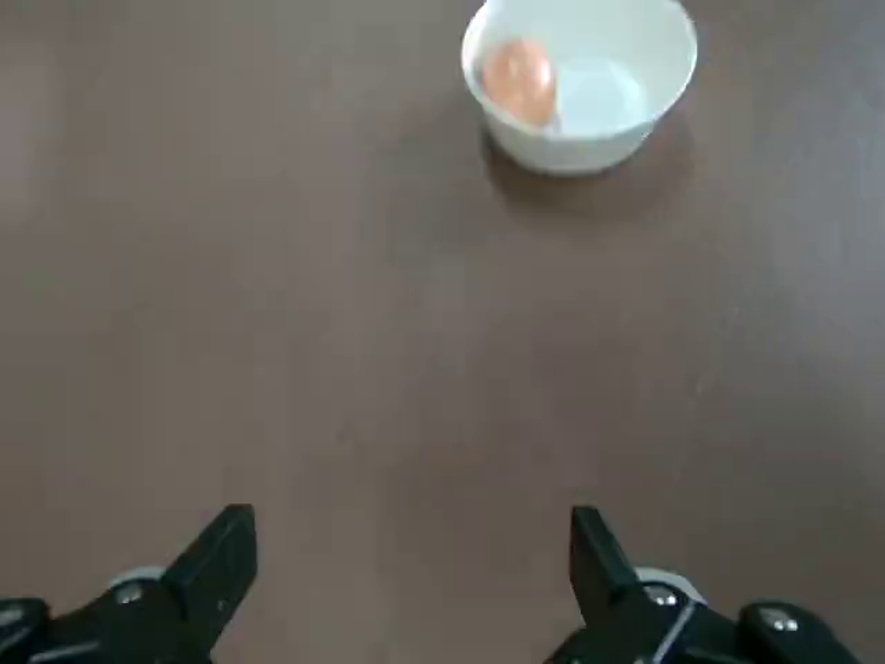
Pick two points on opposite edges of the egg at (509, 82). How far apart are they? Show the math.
Actual size ~ 4.4 cm
Edge pixels: (480, 82), (555, 82)
Apparent size = 555 - 480 = 75 px
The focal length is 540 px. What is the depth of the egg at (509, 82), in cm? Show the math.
Distance from the camera = focal length * actual size / apparent size = 540 * 4.4 / 75 = 31.7 cm
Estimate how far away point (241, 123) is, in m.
0.347
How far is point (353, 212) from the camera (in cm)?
31.7
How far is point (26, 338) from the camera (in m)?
0.310
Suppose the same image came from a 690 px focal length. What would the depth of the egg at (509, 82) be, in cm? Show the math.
Distance from the camera = focal length * actual size / apparent size = 690 * 4.4 / 75 = 40.5 cm
